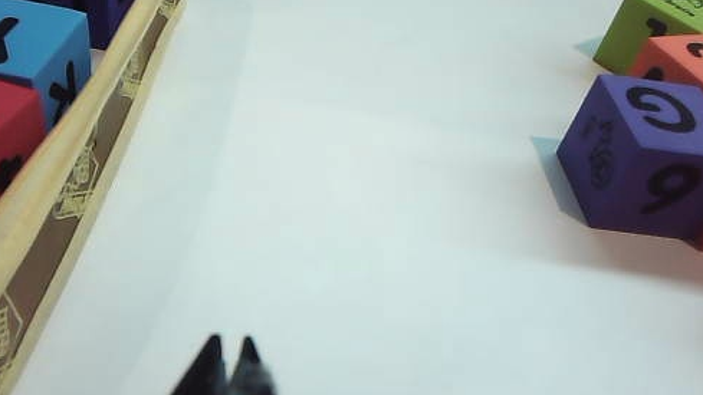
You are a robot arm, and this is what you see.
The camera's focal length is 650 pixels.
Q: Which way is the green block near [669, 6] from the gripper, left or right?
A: Right
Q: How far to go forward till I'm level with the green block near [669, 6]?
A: 11.5 inches
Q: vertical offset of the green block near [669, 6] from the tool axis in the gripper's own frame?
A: 2.2 inches down
